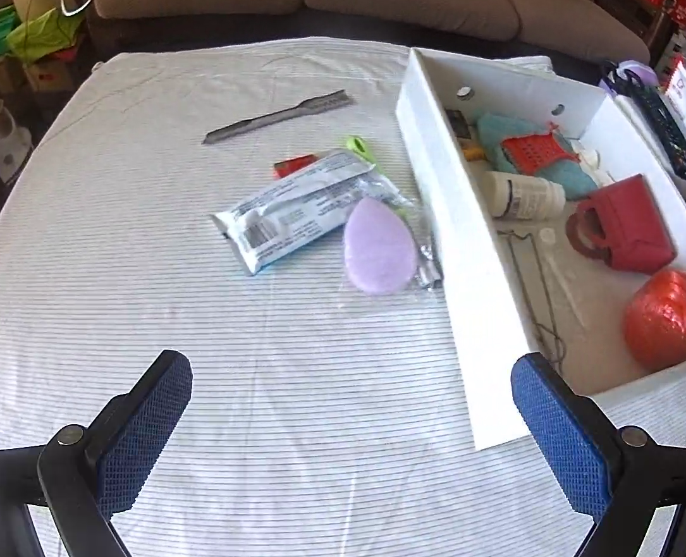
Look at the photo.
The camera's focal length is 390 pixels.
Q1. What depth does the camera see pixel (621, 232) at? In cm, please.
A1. It's roughly 35.1 centimeters from the lens.

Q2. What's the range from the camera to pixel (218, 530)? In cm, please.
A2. 23.2 centimeters from the camera.

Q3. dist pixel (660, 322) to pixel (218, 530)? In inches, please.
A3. Around 16.4 inches, point to point.

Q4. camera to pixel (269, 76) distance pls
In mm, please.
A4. 486 millimeters.

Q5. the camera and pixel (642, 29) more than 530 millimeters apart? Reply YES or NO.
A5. YES

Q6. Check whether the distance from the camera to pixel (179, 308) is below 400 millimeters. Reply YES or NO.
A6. YES

